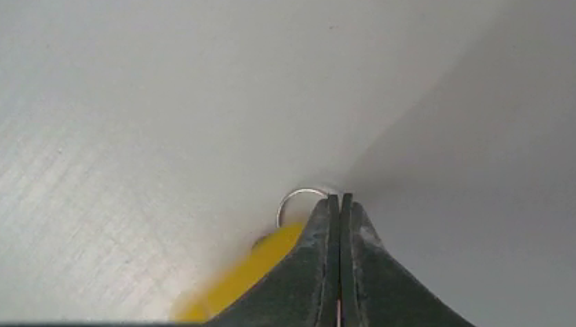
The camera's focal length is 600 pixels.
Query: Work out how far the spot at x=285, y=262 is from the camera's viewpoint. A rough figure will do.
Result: The distance between the lens and the spot at x=285, y=262 is 0.10 meters.
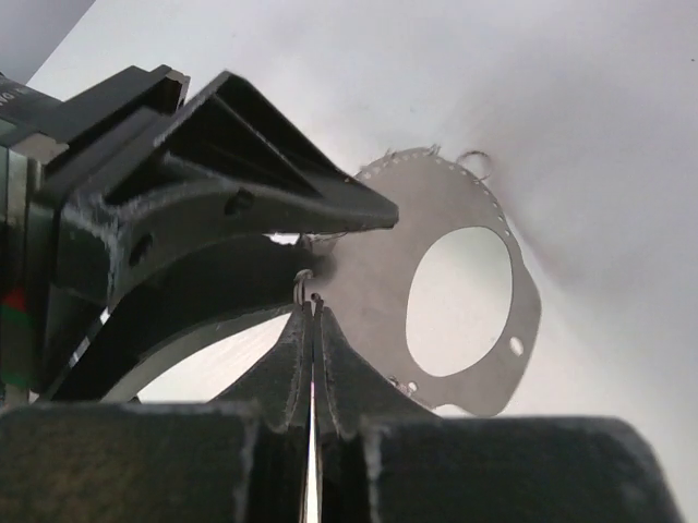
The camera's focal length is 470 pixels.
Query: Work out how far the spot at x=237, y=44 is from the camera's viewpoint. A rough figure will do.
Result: The distance between the lens and the spot at x=237, y=44 is 0.38 meters.
